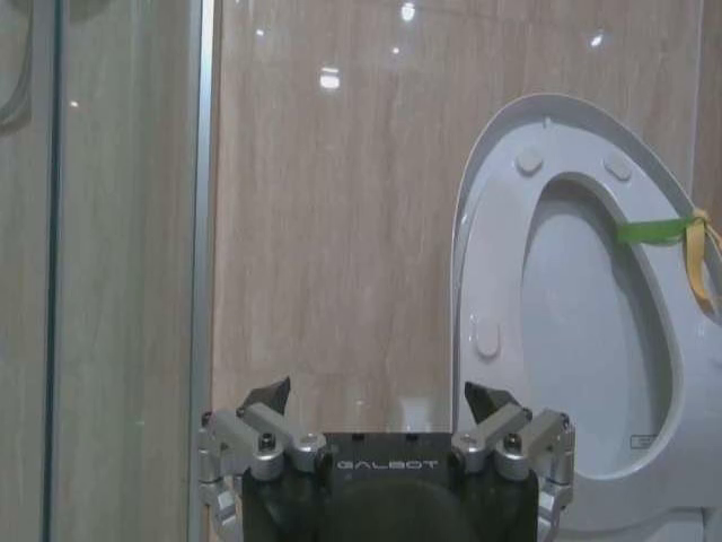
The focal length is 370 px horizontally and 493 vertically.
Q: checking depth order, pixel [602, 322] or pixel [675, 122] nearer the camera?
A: pixel [602, 322]
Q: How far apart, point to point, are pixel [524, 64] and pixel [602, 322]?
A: 49.8 cm
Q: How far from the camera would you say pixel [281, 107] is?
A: 77.8 cm
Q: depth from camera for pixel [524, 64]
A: 81.6 cm
